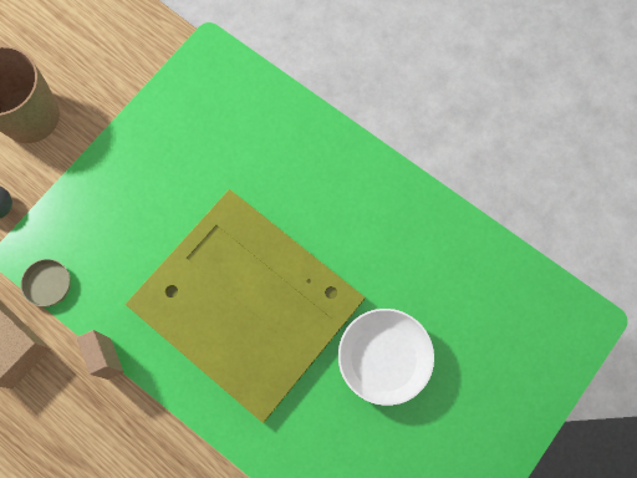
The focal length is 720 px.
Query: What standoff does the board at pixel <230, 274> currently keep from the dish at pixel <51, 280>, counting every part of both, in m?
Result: Around 0.07 m
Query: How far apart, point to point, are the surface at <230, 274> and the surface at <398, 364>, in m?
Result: Around 0.23 m
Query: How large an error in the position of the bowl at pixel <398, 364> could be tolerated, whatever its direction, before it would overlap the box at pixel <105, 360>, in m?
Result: Around 0.25 m
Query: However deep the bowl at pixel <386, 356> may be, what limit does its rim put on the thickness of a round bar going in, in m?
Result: Around 0.11 m
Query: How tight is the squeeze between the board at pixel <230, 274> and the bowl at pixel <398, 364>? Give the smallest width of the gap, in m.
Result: Around 0.01 m
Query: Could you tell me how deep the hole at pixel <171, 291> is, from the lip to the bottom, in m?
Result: Around 0.01 m
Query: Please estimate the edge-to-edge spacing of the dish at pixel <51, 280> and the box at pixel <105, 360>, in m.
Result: Around 0.07 m
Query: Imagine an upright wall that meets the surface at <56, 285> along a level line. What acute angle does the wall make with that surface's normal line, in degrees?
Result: Around 0°
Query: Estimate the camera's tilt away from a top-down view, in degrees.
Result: Around 15°
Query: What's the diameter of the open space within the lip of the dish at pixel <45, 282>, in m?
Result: Around 0.06 m
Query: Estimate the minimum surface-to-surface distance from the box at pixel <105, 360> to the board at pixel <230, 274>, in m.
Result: Around 0.04 m
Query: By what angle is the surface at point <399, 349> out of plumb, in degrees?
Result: Around 90°
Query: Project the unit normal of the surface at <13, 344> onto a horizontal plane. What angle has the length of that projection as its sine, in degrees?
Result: Around 0°
